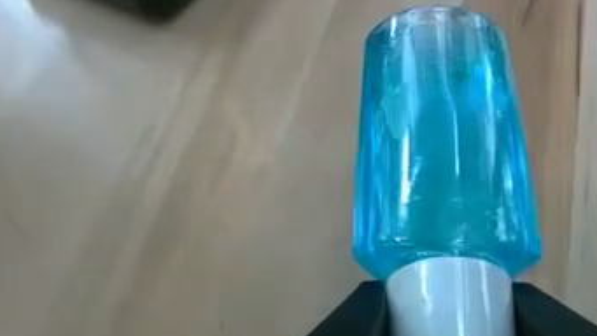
> Which is closer to where the photo was taken from, the point at x=422, y=156 or the point at x=323, y=275? Reply in plain English.
the point at x=422, y=156
> So how far away from us is the point at x=436, y=34 in this picture? Give it in cm. A rough figure will do. Reply in plain English.
It's 12 centimetres away.
> How far back from the lens is the point at x=555, y=60? Give it in cm. A rough figure will do. Reply in plain English.
The point at x=555, y=60 sits about 18 centimetres away.
> Find out if the point at x=112, y=296 is farther than 8 centimetres from the camera
yes
